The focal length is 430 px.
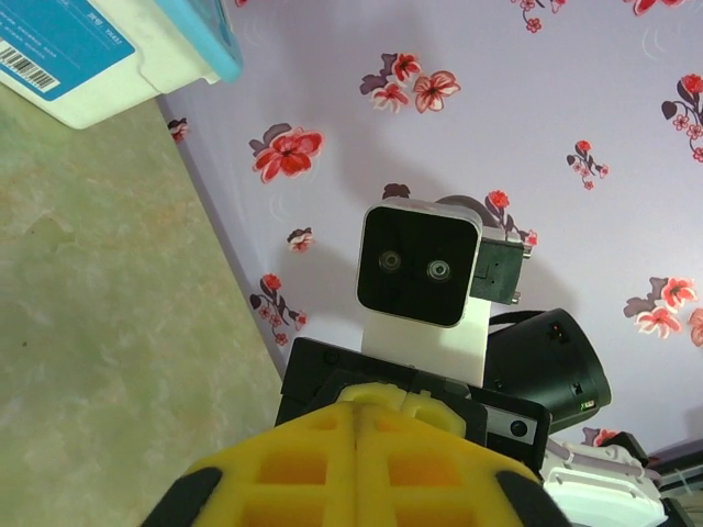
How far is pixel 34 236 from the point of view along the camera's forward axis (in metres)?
0.34

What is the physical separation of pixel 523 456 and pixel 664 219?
602mm

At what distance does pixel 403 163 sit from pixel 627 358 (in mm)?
440

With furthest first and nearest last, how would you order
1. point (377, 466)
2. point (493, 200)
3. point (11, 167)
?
point (493, 200) > point (11, 167) > point (377, 466)

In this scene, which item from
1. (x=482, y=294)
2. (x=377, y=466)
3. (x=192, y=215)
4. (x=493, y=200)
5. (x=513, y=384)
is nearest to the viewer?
(x=377, y=466)

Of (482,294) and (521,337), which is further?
(521,337)

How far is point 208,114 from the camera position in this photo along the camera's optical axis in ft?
2.27

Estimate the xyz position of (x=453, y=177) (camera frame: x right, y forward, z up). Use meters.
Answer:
(0.152, 0.646, 0.129)

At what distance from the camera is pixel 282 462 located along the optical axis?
7.2 centimetres

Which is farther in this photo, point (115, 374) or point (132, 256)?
point (132, 256)

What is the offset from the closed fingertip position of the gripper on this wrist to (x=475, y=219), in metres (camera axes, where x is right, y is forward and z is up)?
(0.043, 0.058, 0.045)

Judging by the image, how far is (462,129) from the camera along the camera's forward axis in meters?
0.64

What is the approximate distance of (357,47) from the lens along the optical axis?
2.132 ft

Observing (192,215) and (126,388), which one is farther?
(192,215)

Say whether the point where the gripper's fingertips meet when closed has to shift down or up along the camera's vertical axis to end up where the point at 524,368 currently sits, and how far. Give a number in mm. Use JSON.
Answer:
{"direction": "down", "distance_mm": 24}

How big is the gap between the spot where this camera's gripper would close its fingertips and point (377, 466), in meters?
0.03

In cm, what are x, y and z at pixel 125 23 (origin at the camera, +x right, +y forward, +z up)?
(-18.1, 34.3, 19.3)

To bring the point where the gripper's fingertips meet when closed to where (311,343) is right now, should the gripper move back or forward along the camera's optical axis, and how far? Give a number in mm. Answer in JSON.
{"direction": "forward", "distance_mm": 74}

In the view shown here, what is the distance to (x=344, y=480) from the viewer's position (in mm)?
62

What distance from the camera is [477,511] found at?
0.187ft

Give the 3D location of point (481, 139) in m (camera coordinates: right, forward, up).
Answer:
(0.192, 0.635, 0.182)

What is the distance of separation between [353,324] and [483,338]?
53.1 cm

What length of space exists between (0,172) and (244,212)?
0.38 metres

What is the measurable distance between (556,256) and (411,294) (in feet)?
1.81

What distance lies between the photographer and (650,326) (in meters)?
0.62

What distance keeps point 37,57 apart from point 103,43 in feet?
0.18

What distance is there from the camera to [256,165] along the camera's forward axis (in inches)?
27.11
